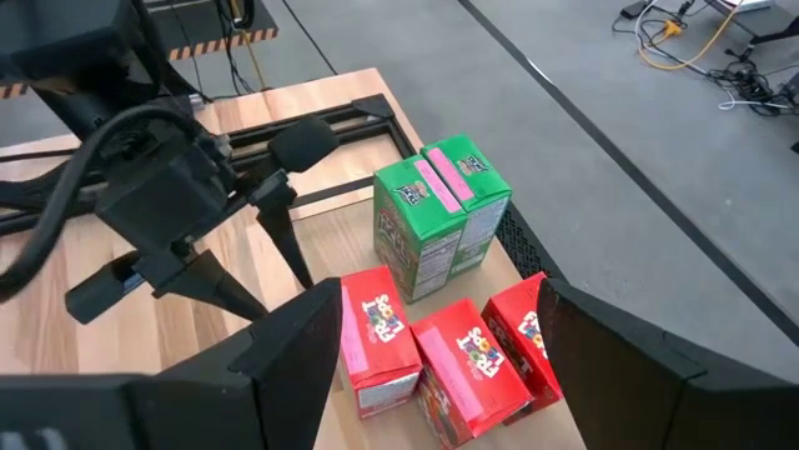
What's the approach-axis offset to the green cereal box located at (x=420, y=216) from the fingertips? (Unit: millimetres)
177 mm
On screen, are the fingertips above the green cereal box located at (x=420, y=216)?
no
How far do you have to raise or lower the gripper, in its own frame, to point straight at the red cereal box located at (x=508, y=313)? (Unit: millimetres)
down by 83 mm
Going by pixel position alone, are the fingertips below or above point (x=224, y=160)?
below
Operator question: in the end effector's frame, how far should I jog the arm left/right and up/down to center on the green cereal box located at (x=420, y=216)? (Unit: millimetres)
left by 1 mm, down by 39 mm
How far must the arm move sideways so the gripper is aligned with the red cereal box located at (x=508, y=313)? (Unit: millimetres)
right by 54 mm
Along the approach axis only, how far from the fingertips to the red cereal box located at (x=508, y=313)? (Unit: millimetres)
122 mm
